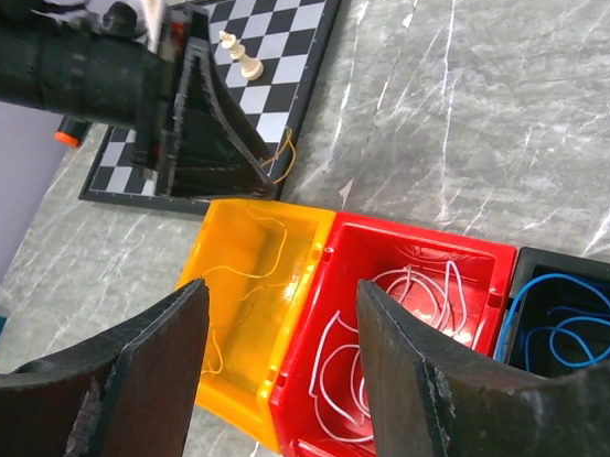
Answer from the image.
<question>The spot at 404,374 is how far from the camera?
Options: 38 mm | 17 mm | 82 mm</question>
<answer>82 mm</answer>
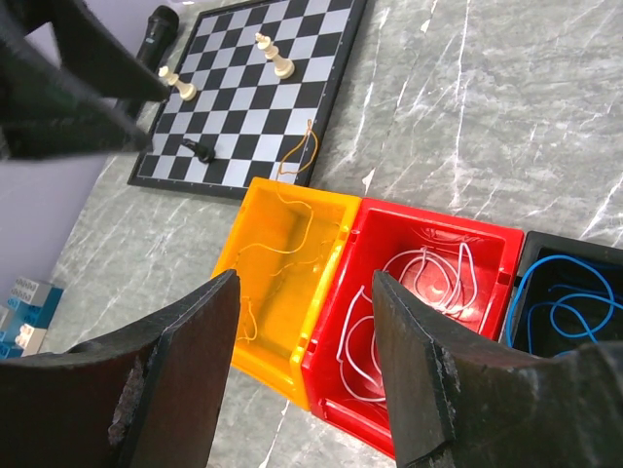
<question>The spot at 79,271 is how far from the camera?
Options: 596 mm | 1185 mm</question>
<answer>596 mm</answer>
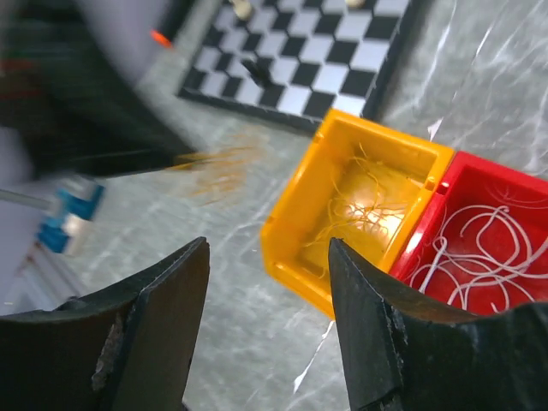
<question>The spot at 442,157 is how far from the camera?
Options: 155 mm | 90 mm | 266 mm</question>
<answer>266 mm</answer>
